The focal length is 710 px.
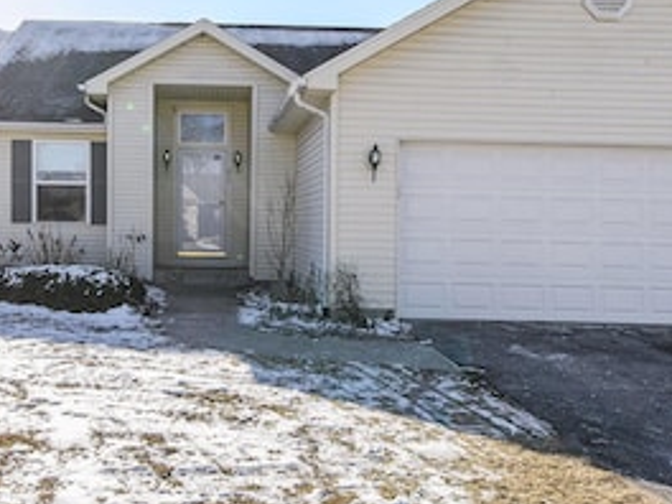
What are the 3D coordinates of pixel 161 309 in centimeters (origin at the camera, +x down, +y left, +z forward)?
(81, 253, 996)

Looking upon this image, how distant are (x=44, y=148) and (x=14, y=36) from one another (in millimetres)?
3623

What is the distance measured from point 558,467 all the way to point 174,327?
5.15 meters

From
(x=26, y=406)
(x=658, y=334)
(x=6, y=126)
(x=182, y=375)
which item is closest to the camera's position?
(x=26, y=406)

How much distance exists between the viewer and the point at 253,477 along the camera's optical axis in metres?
3.97

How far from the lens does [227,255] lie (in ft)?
43.1

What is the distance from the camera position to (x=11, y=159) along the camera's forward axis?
11710 millimetres

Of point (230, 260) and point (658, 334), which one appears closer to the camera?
point (658, 334)

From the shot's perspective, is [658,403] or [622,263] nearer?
[658,403]

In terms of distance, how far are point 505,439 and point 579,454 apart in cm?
44

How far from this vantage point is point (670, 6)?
31.4ft

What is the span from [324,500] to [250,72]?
938cm

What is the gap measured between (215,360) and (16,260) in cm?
668

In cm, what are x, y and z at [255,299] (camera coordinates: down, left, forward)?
(70, 129, 1086)

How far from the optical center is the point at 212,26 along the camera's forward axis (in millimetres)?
11633

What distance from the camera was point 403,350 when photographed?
7722 mm

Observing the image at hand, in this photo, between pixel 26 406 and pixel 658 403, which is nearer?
pixel 26 406

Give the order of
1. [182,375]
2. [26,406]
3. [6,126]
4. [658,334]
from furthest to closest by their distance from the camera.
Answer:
[6,126] → [658,334] → [182,375] → [26,406]

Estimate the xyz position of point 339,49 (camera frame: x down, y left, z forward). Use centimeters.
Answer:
(-421, 1, 1472)

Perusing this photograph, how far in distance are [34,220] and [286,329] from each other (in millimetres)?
5923

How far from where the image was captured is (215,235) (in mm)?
13174

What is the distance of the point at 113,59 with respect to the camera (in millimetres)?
13529

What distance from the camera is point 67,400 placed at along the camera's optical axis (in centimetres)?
516
